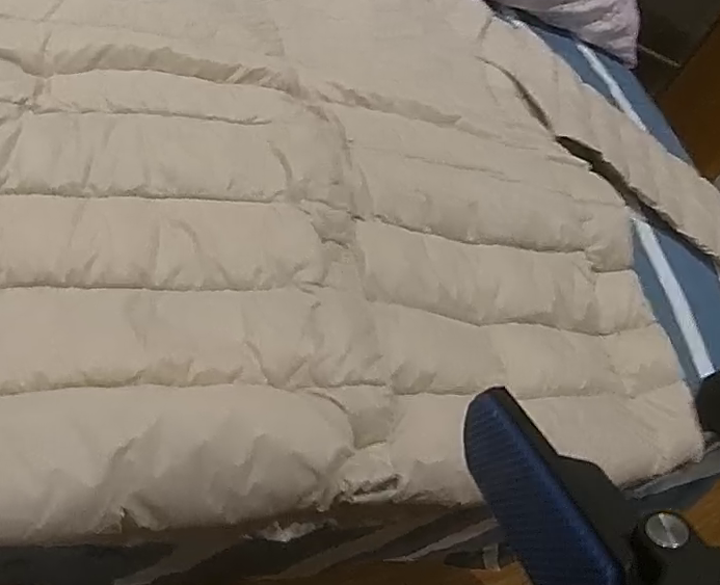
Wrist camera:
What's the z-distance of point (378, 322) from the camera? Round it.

Somewhere near 29 cm.

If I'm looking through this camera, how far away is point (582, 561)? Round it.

That's 8 cm.

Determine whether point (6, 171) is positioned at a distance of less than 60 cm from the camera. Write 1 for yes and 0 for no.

1

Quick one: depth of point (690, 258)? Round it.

57 cm, roughly.

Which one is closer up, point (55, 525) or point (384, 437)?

Pretty sure it's point (55, 525).

